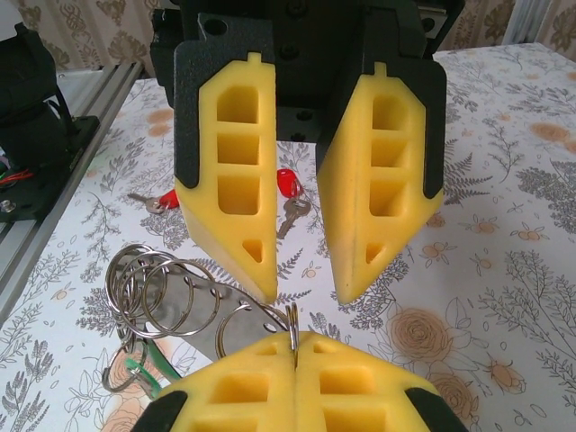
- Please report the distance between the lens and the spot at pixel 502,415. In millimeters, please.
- 204 mm.
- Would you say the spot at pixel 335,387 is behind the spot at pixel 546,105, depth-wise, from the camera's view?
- No.
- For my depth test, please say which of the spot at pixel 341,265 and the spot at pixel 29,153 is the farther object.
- The spot at pixel 29,153.
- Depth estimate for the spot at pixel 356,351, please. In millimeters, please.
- 78 mm.
